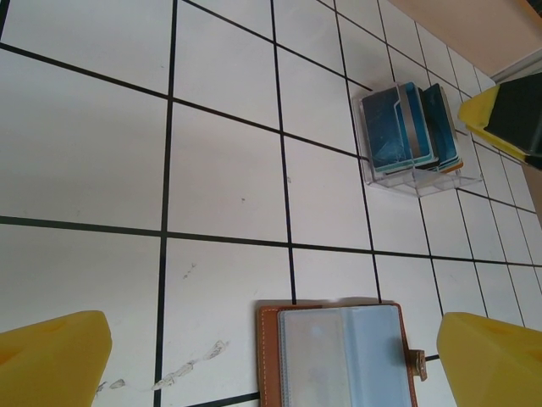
How far apart are point 475,393 and point 67,175 in real space, point to point? Report lengths in millimeters. 205 mm
How far apart are point 172,142 and point 437,250 in real space, point to point? Report lengths in millimeters. 318 mm
How far apart are point 105,170 and point 311,169 in real space, point to point? Report lengths in millimeters. 171 mm
Estimate the camera's range to point 105,170. Report lengths in millimeters. 200 mm
From where this photo was taken, how far away is point 311,169? Report lengths in millimeters. 303 mm
